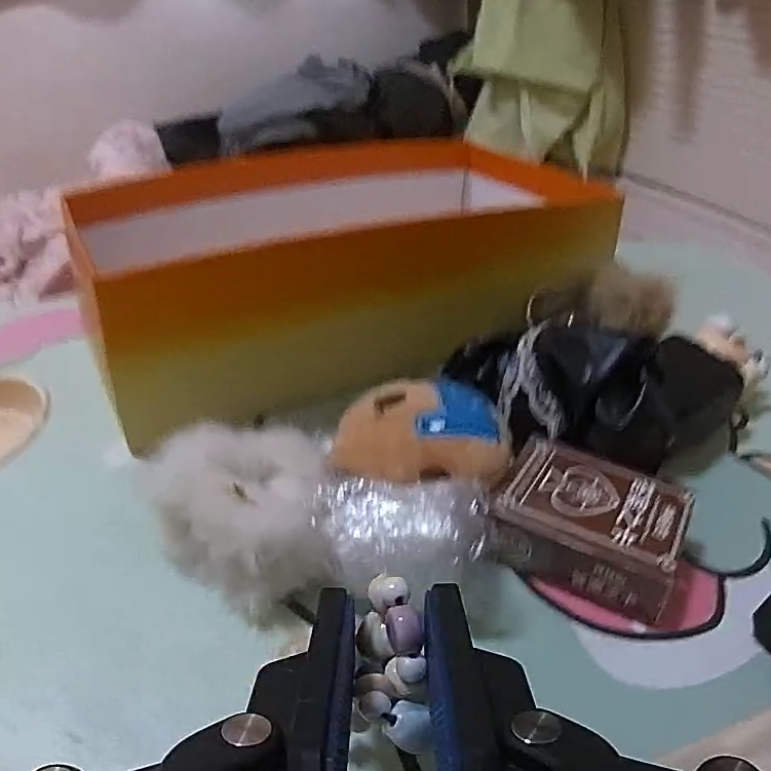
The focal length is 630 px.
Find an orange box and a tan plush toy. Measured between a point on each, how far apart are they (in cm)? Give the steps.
Orange box: at (242, 288), depth ≈ 19.0 cm
Tan plush toy: at (408, 432), depth ≈ 17.2 cm
Offset across the image ≈ 6.8 cm
Depth offset = 19.0 − 17.2 = 1.8 cm
Distance = √(offset across the image² + depth offset²) = √(6.8² + 1.8²) = 7.0 cm
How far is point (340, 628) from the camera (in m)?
0.103
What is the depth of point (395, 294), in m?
0.224
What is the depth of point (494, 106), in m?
1.098
